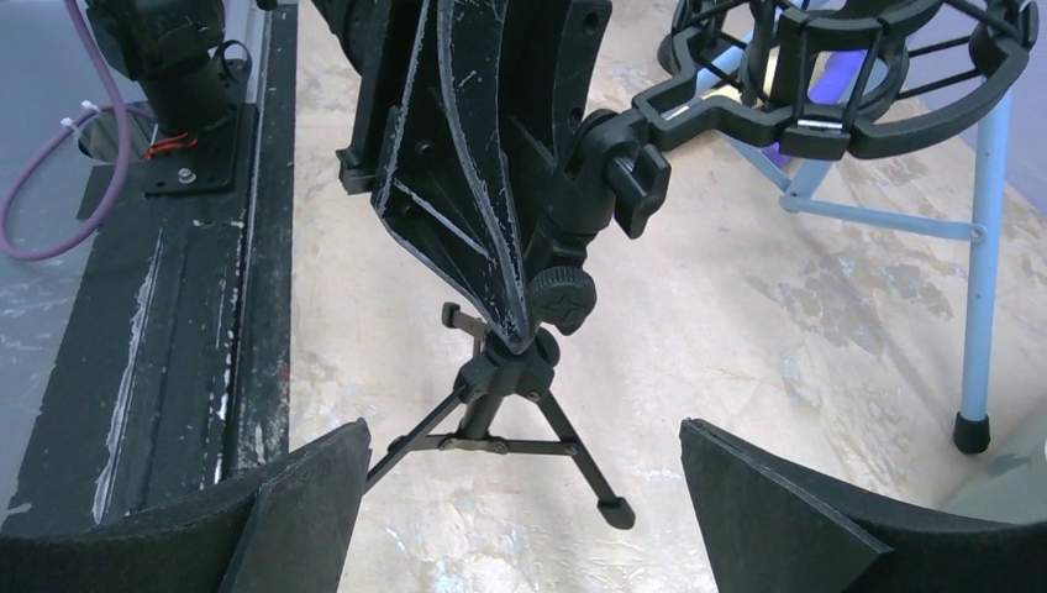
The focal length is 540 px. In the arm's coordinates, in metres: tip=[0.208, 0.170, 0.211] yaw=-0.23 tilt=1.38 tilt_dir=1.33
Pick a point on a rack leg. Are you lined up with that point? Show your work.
Rack leg: pixel (990, 166)
Spot straight below the gripper: (504, 576)
Offset right in the image ≈ 0.270 m
Offset up in the image ≈ 0.184 m
Image right, in the arm's axes = (cos(yaw), sin(yaw)) = (cos(-0.23), sin(-0.23)) = (0.974, -0.228)
Image up, in the arm's axes = (-sin(yaw), cos(yaw)) = (0.228, 0.974)
Move = offset right × image right + offset up × image up = 0.270 × (0.974, -0.228) + 0.184 × (0.228, 0.974) = (0.305, 0.118) m
New position = tip + move = (0.208, 0.170) + (0.305, 0.118) = (0.513, 0.288) m
Length of the move = √(0.305² + 0.118²) = 0.327 m
Lined up (within 0.02 m)? 0.327 ≥ 0.02, so no
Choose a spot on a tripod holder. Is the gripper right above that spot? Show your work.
Tripod holder: pixel (499, 373)
Spot straight below the gripper: (504, 576)
Offset right in the image ≈ -0.007 m
Offset up in the image ≈ 0.051 m
Image right, in the arm's axes = (cos(yaw), sin(yaw)) = (cos(-0.23), sin(-0.23)) = (0.974, -0.228)
Image up, in the arm's axes = (-sin(yaw), cos(yaw)) = (0.228, 0.974)
Move = offset right × image right + offset up × image up = -0.007 × (0.974, -0.228) + 0.051 × (0.228, 0.974) = (0.005, 0.051) m
New position = tip + move = (0.208, 0.170) + (0.005, 0.051) = (0.213, 0.221) m
Length of the move = √(0.005² + 0.051²) = 0.051 m
Lined up (within 0.02 m)? 0.051 ≥ 0.02, so no
